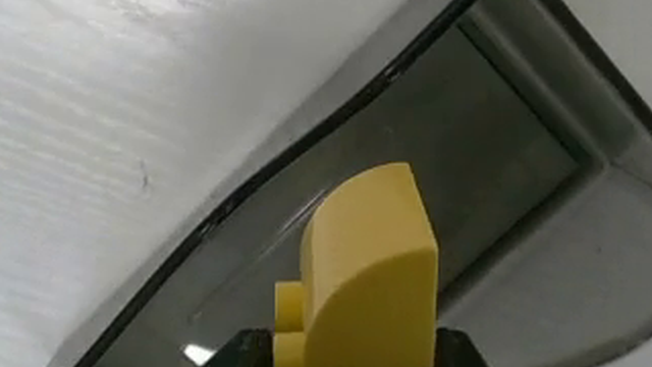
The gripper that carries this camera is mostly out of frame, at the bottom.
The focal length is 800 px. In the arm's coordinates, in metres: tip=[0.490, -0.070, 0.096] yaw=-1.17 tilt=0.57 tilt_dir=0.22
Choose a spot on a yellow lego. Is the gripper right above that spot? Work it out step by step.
Yellow lego: at (369, 353)
Going straight down, the gripper lands at: (304, 235)
Error right in the image ≈ 0.004 m
Error up in the image ≈ 0.015 m, ignoring height (the point only appears below the landing spot because of the viewpoint)
Image right, in the arm's axes = (cos(yaw), sin(yaw)) = (cos(-1.17), sin(-1.17)) = (0.390, -0.921)
Image up, in the arm's axes = (-sin(yaw), cos(yaw)) = (0.921, 0.390)
Move = error right × image right + error up × image up = 0.004 × (0.390, -0.921) + 0.015 × (0.921, 0.390) = (0.015, 0.002) m
Goal = tip + move = (0.490, -0.070) + (0.015, 0.002) = (0.505, -0.068) m
Distance to move = √(0.015² + 0.002²) = 0.015 m
Lined up (within 0.02 m)? 0.015 < 0.02, so yes
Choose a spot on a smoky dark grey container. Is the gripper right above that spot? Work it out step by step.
Smoky dark grey container: at (571, 184)
Going straight down, the gripper lands at: (304, 235)
Error right in the image ≈ 0.073 m
Error up in the image ≈ 0.014 m
Image right, in the arm's axes = (cos(yaw), sin(yaw)) = (cos(-1.17), sin(-1.17)) = (0.390, -0.921)
Image up, in the arm's axes = (-sin(yaw), cos(yaw)) = (0.921, 0.390)
Move = error right × image right + error up × image up = 0.073 × (0.390, -0.921) + 0.014 × (0.921, 0.390) = (0.041, -0.062) m
Goal = tip + move = (0.490, -0.070) + (0.041, -0.062) = (0.531, -0.132) m
Distance to move = √(0.041² + (-0.062)²) = 0.074 m
Lined up (within 0.02 m)? 0.074 ≥ 0.02, so no
